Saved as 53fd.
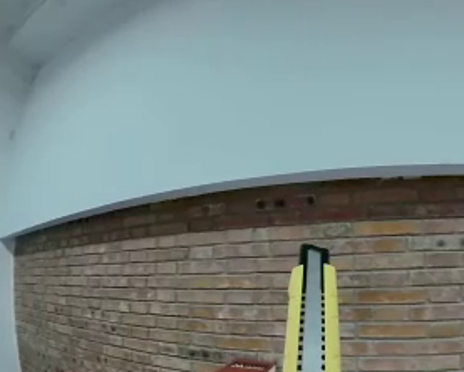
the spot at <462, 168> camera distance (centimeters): 58.2
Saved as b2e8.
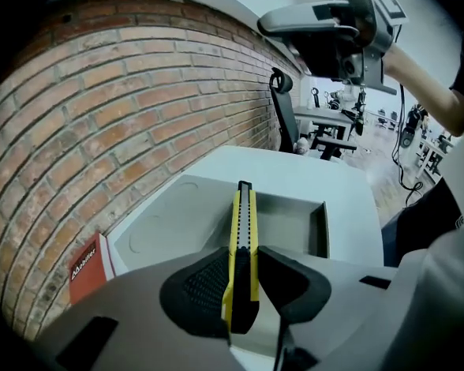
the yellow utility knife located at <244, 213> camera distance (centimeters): 11.9
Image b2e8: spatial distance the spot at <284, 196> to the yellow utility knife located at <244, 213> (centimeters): 12.0
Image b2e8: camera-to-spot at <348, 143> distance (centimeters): 46.8
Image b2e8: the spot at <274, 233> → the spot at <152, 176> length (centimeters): 38.3
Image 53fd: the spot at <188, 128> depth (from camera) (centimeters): 105.7
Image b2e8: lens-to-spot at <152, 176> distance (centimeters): 34.9
